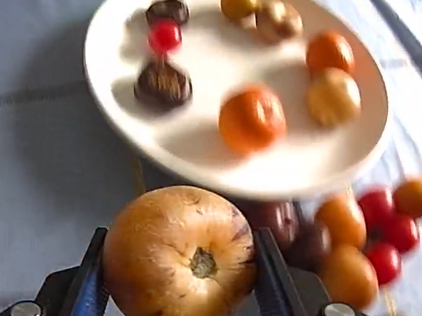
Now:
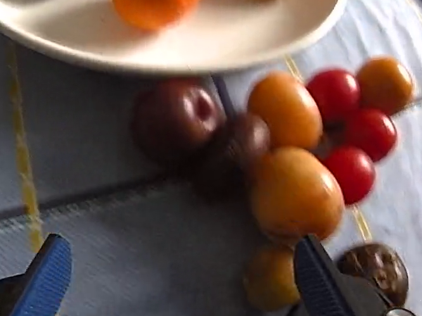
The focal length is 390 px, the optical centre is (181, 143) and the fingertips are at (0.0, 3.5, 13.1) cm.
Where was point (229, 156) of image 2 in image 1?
[306, 256]
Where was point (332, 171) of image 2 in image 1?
[372, 262]
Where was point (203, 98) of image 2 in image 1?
[286, 210]
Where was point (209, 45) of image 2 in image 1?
[288, 167]
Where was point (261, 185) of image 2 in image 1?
[324, 273]
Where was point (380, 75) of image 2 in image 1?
[410, 193]
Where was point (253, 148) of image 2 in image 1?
[321, 249]
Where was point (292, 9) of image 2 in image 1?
[349, 136]
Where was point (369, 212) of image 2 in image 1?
[396, 292]
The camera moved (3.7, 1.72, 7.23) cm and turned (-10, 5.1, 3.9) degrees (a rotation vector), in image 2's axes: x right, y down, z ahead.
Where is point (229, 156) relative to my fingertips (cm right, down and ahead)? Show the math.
Match in image 1: (306, 256)
Lens distortion: too large to triangulate
Estimated depth ≈ 15.2 cm
Right of the camera = (x - centre x) · depth / focal length = (229 - 181) · 15.2 / 390 = 1.9 cm
Down from the camera = (y - centre y) · depth / focal length = (156 - 143) · 15.2 / 390 = 0.5 cm
From the fingertips = (right, down, depth) - fingertips = (1.9, 0.5, 15.2) - (0.0, 3.5, 13.1) = (1.9, -3.0, 2.1) cm
Between the fingers? no
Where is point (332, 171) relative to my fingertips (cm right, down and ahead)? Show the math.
Match in image 1: (372, 262)
Lens distortion: too large to triangulate
Estimated depth ≈ 17.4 cm
Right of the camera ≈ 7.1 cm
Down from the camera ≈ 1.3 cm
From the fingertips = (right, down, depth) - fingertips = (7.1, 1.3, 17.4) - (0.0, 3.5, 13.1) = (7.1, -2.2, 4.3) cm
Between the fingers? no
